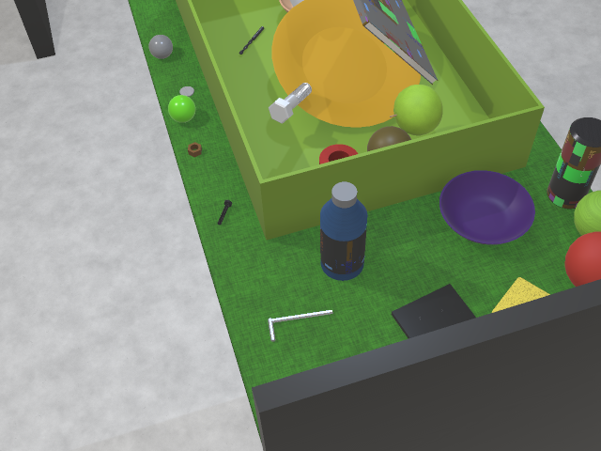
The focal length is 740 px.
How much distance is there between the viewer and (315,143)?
3.698ft

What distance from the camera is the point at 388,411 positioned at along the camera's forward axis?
0.592 m

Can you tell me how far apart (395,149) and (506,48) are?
172.4cm

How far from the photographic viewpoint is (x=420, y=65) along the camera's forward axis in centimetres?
107.9

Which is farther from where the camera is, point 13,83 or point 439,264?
point 13,83

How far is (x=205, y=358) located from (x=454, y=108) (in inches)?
38.17

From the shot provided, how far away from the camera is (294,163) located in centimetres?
110.4

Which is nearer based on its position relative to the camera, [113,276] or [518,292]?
[518,292]

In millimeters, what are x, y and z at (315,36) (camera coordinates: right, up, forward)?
(23, 305, 1190)

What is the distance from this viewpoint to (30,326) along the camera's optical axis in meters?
1.902

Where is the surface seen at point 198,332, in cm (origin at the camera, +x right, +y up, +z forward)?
(-25.9, -27.1, 187.9)

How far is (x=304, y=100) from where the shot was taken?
1.135 metres

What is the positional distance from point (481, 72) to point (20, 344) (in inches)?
52.89

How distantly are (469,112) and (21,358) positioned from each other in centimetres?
128.9

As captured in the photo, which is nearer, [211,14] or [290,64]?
[290,64]

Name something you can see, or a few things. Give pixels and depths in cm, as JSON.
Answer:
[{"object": "hex key", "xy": [291, 318], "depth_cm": 94.1}, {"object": "bolt", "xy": [285, 106], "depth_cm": 106.5}, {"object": "ball", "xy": [161, 46], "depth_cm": 123.0}, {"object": "can", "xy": [577, 163], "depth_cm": 96.7}]

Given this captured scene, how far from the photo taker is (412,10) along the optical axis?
1317mm

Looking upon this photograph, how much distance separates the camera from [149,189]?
217.2 centimetres
